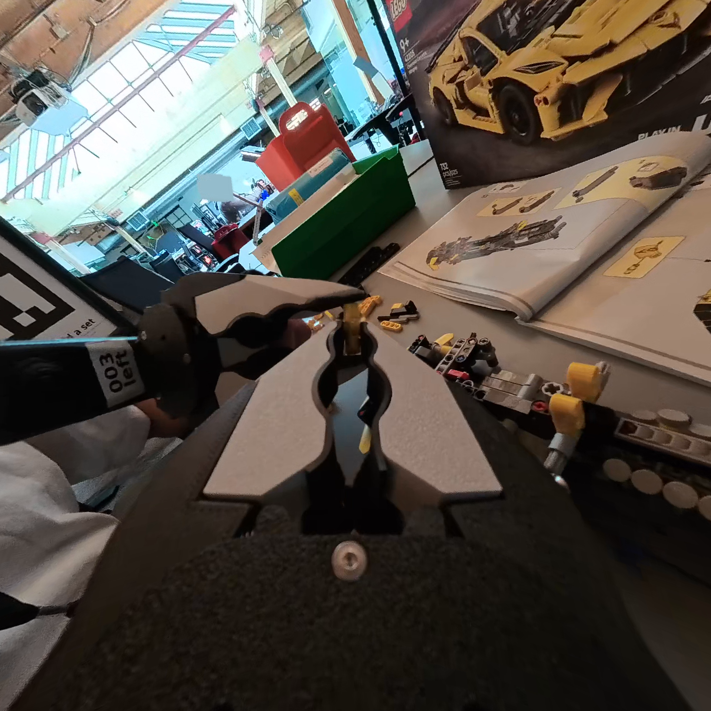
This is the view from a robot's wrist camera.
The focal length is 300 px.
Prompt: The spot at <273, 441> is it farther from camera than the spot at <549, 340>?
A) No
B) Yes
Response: A

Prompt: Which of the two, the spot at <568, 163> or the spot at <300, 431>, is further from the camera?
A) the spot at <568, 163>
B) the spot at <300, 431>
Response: A

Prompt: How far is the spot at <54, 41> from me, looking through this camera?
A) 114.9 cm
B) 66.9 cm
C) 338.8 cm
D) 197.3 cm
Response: C

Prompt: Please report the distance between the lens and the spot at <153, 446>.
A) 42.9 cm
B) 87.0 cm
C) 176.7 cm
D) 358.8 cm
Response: A

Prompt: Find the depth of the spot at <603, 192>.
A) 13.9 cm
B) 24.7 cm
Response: B

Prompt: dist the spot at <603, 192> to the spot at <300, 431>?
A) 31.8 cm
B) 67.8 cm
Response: A

